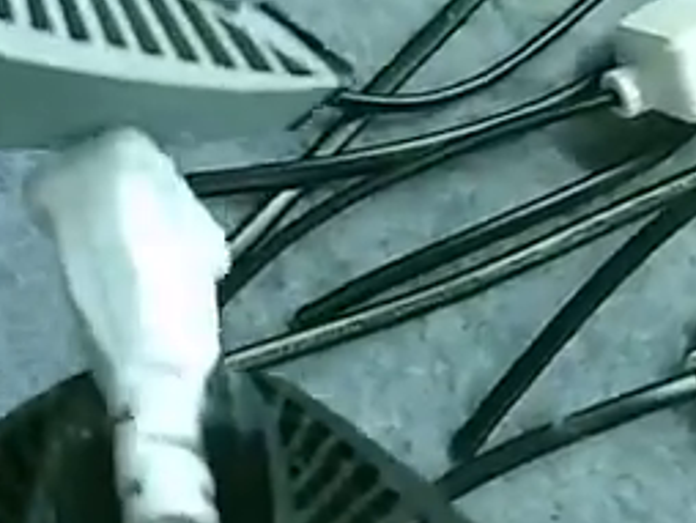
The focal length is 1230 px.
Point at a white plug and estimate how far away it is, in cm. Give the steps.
Location: (130, 277)
Edge pixels: (102, 134), (218, 519)
Apparent size = √((218 − 102)² + (519 − 134)²) = 402 px
Real size ≈ 3.8 cm
Distance = focal length × real size ÷ apparent size = 1230 × 3.8 ÷ 402 = 11.6 cm
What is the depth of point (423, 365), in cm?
24.4
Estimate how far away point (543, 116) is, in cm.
25.1
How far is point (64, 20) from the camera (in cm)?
11.2
